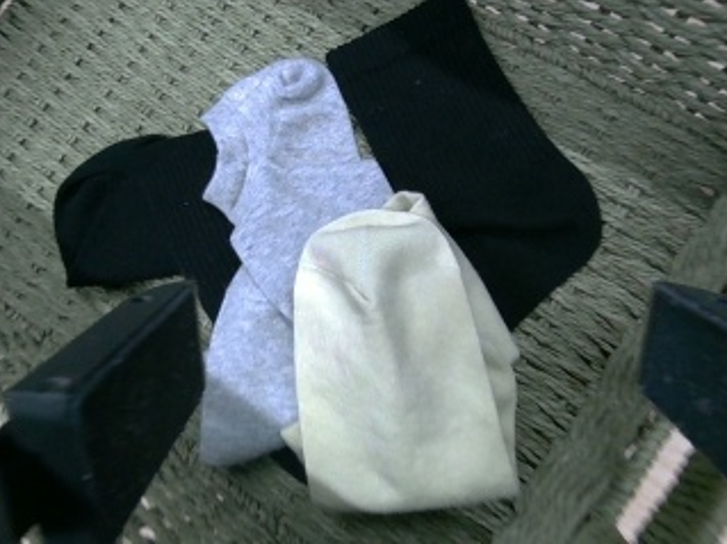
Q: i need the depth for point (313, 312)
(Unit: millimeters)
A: 185
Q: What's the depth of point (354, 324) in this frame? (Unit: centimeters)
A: 18.1
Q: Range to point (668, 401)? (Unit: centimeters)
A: 8.5
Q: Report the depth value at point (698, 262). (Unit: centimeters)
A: 18.3
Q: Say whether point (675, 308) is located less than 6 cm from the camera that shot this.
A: no
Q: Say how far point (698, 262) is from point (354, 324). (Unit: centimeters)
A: 13.2
